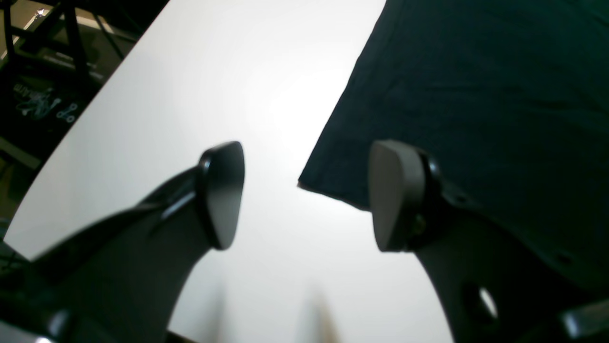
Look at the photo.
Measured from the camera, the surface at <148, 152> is 25 centimetres away.
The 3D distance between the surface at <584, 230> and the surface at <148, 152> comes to 38 centimetres.
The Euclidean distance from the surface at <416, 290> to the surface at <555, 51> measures 29 centimetres.
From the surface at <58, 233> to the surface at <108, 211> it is 5 centimetres.
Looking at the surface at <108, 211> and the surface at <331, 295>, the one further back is the surface at <108, 211>.
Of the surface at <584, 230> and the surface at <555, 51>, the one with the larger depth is the surface at <555, 51>.
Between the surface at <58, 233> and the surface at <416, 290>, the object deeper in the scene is the surface at <58, 233>.
